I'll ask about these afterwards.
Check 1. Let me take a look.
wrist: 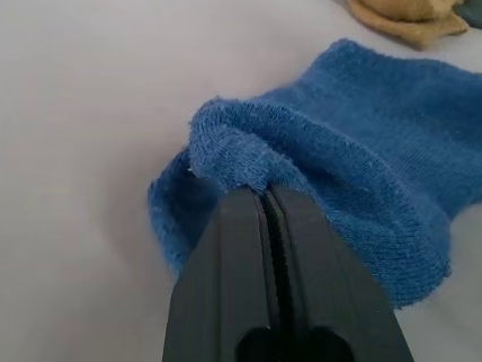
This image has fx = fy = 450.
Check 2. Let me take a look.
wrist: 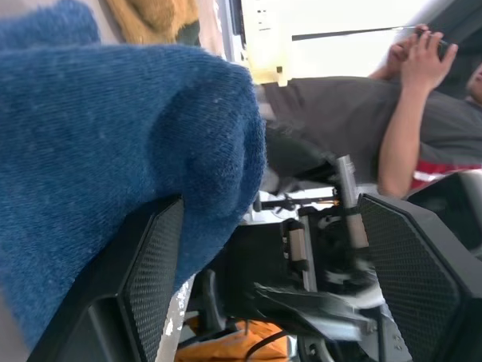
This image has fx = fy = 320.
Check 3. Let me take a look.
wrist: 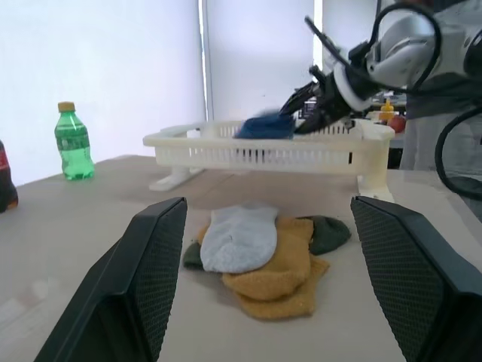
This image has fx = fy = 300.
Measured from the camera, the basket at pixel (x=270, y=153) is 410 mm away.
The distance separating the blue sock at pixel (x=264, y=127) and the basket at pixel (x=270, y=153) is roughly 49 mm.
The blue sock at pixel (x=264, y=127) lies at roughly 434 mm from the camera.
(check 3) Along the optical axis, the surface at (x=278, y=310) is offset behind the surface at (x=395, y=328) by 145 mm.
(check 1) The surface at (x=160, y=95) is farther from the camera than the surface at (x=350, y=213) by 52 mm.
